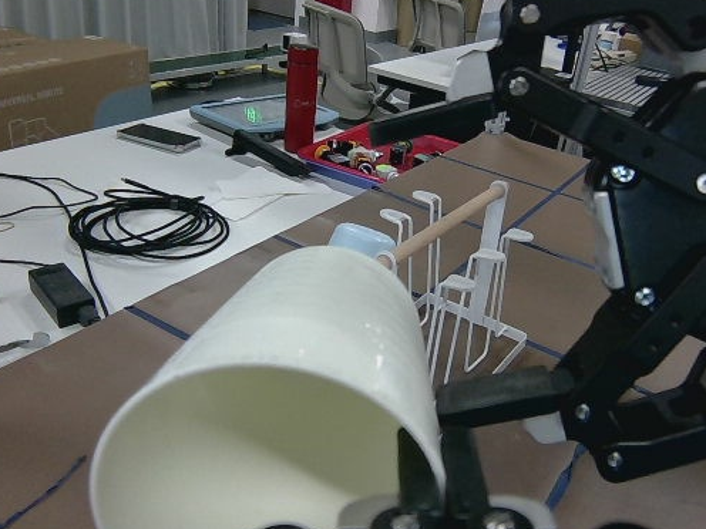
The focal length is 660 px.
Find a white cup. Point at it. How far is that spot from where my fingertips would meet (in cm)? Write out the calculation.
Where the fingertips would meet: at (444, 468), depth ≈ 16.0 cm
White cup: at (265, 427), depth ≈ 18.9 cm
Forward = object depth − fingertip depth = 18.9 − 16.0 = 2.9 cm
Right of the fingertips ≈ -4.9 cm
Down from the fingertips ≈ -0.1 cm
Straight-line distance = √(forward² + right² + down²) = √(2.9² + (-4.9)² + (-0.1)²) = 5.7 cm
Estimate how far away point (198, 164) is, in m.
1.299
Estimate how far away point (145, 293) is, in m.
0.884
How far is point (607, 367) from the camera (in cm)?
20.1
